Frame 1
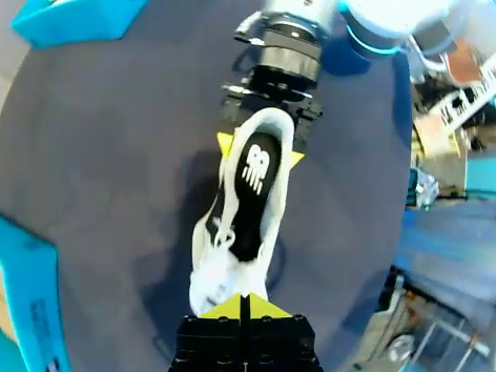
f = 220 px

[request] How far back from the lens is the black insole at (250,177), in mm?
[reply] 297 mm
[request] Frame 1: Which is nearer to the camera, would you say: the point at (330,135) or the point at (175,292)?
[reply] The point at (175,292)
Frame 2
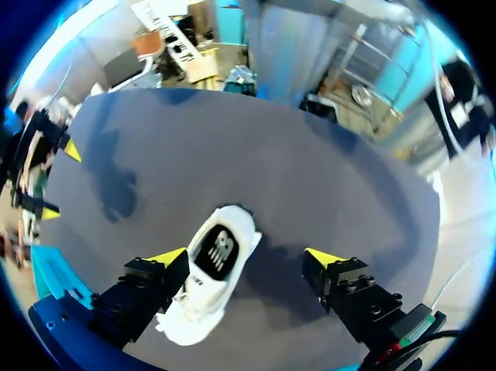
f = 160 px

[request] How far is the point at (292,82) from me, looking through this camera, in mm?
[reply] 553 mm
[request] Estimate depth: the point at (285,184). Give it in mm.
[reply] 306 mm
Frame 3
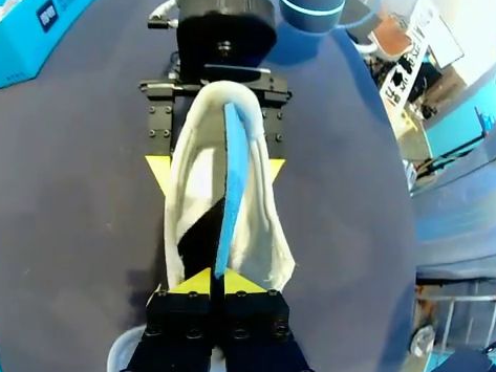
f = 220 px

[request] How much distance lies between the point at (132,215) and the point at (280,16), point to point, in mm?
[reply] 474 mm
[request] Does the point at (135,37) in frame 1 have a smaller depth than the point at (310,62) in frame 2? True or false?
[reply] True
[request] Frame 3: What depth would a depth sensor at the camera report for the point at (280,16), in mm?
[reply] 373 mm
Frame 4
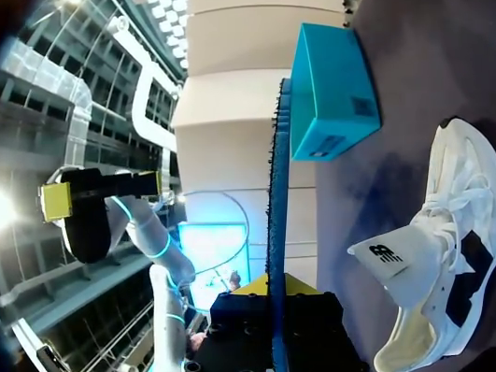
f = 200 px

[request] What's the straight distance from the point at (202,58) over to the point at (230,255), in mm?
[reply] 2043 mm
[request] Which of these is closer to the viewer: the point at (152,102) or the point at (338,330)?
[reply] The point at (338,330)
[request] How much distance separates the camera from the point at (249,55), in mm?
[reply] 1783 mm
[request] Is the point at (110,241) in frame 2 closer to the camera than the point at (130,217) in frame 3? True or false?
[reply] False
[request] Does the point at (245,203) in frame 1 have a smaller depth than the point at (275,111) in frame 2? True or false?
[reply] True
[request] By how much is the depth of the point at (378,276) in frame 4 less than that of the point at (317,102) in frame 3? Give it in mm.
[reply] 216 mm
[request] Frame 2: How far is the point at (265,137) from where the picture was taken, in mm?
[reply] 330 mm
